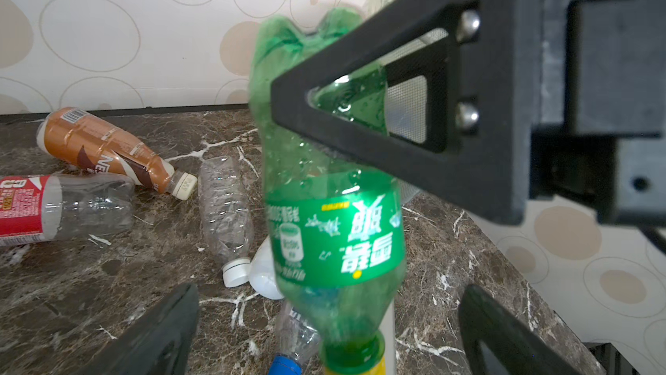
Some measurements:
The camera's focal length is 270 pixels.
[request] So if I just push forward from here, do I pass within 0.37 in of the green bottle at pixel 343,222? (Y/N)
[reply] N
[request] Can you tell me the distance from the gripper's fingers to the long bottle at pixel 64,215? Answer in inches.
[reply] 11.7 in
[request] Looking through the wrist camera, do I go up or down to face the blue cap at pixel 285,371 head-on?
[reply] down
